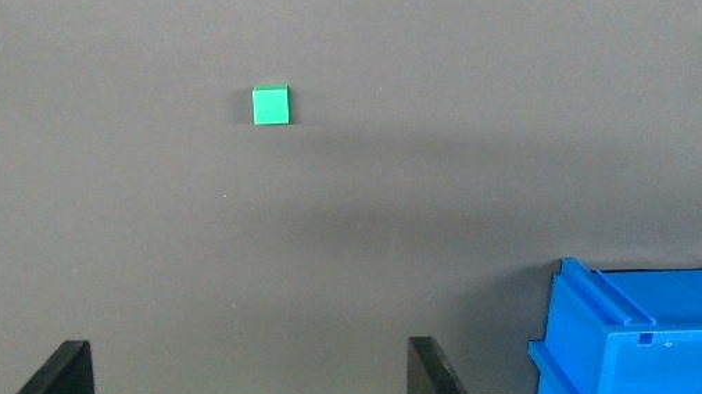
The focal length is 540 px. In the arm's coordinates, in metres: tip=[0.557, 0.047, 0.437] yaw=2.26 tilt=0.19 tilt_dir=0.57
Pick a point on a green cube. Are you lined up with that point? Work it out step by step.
Green cube: pixel (271, 99)
Spot straight below the gripper: (284, 121)
Error right in the picture ~ -0.014 m
Error up in the picture ~ 0.023 m
Picture right, in the arm's axes = (cos(yaw), sin(yaw)) = (cos(2.26), sin(2.26)) = (-0.636, 0.772)
Picture up, in the arm's axes = (-sin(yaw), cos(yaw)) = (-0.772, -0.636)
Move = error right * picture right + error up * picture up = -0.014 * (-0.636, 0.772) + 0.023 * (-0.772, -0.636) = (-0.009, -0.025) m
Goal = tip + move = (0.557, 0.047) + (-0.009, -0.025) = (0.548, 0.022) m
Length of the move = sqrt((-0.009)**2 + (-0.025)**2) = 0.027 m
Lined up (within 0.02 m)? 0.027 >= 0.02, so no
